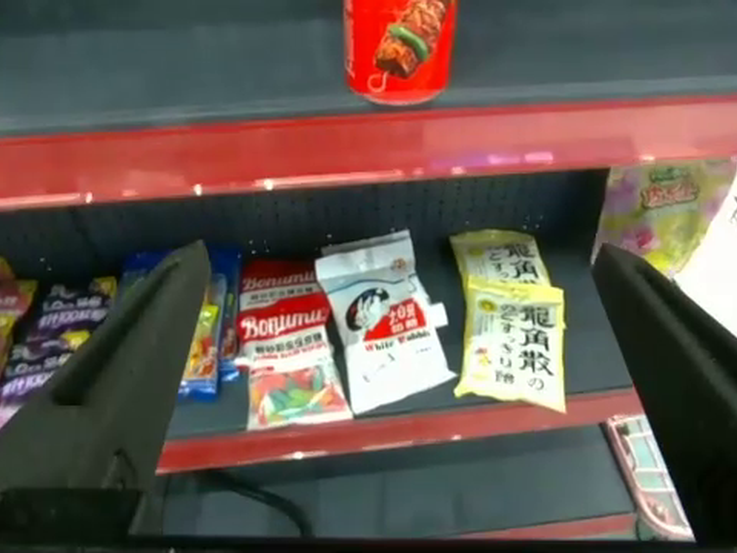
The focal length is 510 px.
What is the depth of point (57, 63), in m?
0.357
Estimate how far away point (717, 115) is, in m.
0.329
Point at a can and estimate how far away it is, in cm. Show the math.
Position in the image: (398, 29)
Edges: (346, 52), (450, 52)
Size in the image = 450 − 346 = 104 px
Real size ≈ 6.1 cm
Distance from the camera = focal length × real size / size in the image = 510 × 6.1 / 104 = 29.9 cm
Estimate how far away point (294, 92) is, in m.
0.317
